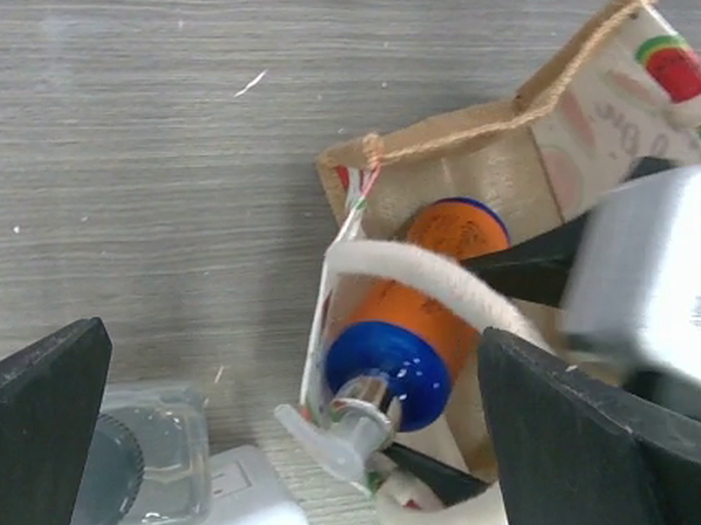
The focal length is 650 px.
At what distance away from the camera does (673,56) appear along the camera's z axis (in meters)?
0.282

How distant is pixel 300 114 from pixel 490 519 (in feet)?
0.884

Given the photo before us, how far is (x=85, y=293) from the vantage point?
0.348 metres

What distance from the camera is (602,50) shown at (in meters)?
0.305

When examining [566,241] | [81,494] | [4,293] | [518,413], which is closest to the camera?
[518,413]

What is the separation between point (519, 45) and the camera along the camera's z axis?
435 millimetres

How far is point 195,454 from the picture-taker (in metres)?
0.198

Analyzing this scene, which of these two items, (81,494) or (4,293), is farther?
(4,293)

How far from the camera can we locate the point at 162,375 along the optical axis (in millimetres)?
352

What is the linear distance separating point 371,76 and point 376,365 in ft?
0.702

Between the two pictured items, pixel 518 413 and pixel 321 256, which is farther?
pixel 321 256

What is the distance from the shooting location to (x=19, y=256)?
34.3 centimetres

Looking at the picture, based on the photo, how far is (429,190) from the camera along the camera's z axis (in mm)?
398

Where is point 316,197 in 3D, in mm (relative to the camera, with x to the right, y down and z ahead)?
(-21, -39, 387)

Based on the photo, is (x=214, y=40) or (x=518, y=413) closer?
(x=518, y=413)

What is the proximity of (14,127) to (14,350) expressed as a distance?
0.125 meters

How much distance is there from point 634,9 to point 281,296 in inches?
8.76

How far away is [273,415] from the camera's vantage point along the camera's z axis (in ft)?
1.191

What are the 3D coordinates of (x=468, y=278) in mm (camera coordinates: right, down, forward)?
(40, 5, 224)

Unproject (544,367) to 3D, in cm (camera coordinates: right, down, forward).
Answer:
(3.4, 1.9, 11.8)

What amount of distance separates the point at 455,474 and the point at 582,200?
0.210m

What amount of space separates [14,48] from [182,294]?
0.173 m

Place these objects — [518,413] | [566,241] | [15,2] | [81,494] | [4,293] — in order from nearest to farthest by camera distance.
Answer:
[518,413], [81,494], [566,241], [4,293], [15,2]
